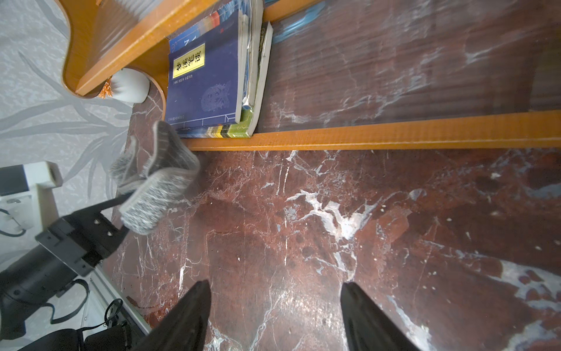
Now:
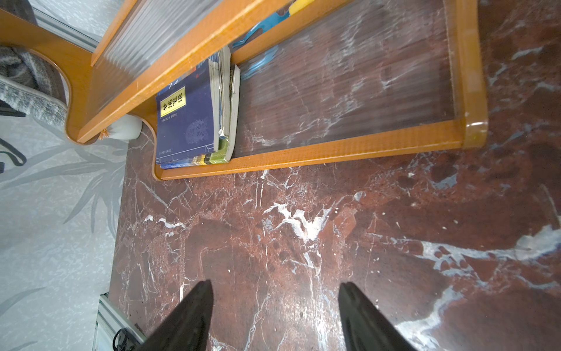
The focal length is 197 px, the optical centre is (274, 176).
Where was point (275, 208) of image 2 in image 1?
[302, 196]
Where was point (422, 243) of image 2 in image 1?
[502, 263]
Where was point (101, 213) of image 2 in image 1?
[99, 179]
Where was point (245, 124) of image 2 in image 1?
[272, 95]
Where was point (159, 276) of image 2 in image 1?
[158, 254]
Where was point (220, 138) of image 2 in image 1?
[243, 107]
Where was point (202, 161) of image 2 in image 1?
[218, 133]
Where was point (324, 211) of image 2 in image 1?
[366, 207]
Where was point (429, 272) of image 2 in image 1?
[508, 299]
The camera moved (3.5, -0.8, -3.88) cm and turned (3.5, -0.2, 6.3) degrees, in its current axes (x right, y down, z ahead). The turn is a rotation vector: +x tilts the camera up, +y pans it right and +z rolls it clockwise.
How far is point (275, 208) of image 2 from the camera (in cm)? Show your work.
In image 1: (302, 196)
Lens distortion: small
Corrected for the turn = (302, 196) rotated by (-3.5, 0.2, -6.3) degrees = (306, 205)
Parallax in x = 306 - 275 = 31 px
Pixels from centre = 306 - 274 = 32 px
Depth = (focal length * move right - pixels from centre * move ahead) / parallax = (197 * 3.5 - 32 * (-3.88)) / 31 = (689.5 - (-124.16)) / 31 = 813.66 / 31 = 26.2 cm
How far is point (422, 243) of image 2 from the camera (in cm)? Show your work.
In image 1: (502, 263)
Lens distortion: small, but non-square pixels can throw off triangulation
Depth by eye ~ 17.1 cm
